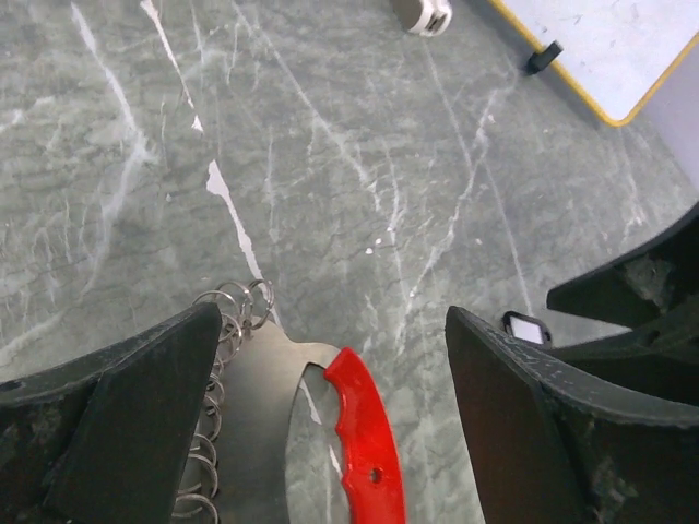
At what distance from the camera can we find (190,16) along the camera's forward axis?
10.19 inches

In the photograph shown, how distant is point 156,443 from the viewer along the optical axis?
0.10 m

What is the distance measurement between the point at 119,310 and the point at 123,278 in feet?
0.05

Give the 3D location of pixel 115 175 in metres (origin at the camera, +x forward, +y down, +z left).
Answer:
(0.197, -0.042, 0.108)

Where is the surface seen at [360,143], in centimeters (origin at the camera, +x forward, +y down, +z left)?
(28.2, -8.0, -0.8)

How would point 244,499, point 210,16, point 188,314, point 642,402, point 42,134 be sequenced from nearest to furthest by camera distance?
point 642,402 → point 188,314 → point 244,499 → point 42,134 → point 210,16

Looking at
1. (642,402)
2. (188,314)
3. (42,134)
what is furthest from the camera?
(42,134)

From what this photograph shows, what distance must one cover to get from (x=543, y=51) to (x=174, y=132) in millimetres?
369

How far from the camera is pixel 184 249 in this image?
0.20 m

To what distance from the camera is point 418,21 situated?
35.3 centimetres

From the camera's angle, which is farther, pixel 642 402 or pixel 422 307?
pixel 422 307

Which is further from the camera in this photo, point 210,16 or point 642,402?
point 210,16

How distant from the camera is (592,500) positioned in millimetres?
65

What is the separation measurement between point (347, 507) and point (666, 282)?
20.2cm

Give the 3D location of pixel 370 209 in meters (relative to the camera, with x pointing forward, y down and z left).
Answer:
(0.263, -0.034, -0.014)

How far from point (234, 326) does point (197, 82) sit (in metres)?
0.14

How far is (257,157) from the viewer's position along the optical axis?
23.8 cm

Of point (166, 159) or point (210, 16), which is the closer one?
point (166, 159)

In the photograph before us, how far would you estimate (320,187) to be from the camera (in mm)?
251

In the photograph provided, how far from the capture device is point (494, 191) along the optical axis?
1.086ft

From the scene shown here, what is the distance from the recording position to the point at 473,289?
0.904 ft

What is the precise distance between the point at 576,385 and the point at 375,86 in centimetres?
28.2

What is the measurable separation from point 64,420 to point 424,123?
306 mm
